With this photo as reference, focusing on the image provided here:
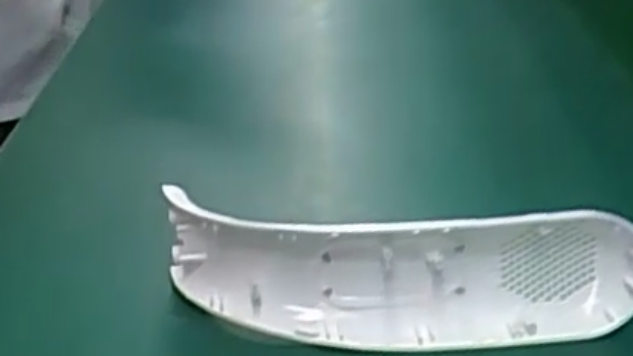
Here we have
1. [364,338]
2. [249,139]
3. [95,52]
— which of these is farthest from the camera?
[95,52]

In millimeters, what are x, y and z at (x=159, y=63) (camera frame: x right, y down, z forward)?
(-116, -85, 696)

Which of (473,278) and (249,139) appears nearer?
(473,278)

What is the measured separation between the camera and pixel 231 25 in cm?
74.6

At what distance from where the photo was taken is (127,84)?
67.1 centimetres

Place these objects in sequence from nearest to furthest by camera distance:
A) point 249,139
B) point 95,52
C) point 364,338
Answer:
point 364,338, point 249,139, point 95,52

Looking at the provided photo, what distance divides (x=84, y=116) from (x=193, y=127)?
0.075 m

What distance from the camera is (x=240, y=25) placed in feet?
2.434

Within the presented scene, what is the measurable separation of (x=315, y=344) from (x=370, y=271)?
1.44 inches

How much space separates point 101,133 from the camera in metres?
0.611

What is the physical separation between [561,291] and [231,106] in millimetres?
295

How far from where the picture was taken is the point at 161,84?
66.7 centimetres

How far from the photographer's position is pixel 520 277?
0.385m

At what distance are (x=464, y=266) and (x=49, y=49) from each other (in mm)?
647

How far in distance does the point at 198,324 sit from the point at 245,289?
0.029 m

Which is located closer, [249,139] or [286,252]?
[286,252]

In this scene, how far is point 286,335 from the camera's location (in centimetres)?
38.2

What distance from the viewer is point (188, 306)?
0.403 m

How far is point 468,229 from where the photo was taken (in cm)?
37.3

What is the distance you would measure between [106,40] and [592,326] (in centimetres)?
49.7

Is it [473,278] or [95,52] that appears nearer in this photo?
[473,278]

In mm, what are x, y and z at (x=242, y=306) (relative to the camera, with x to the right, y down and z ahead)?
(-30, 53, 387)

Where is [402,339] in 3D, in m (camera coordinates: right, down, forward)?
(0.034, 0.064, 0.378)
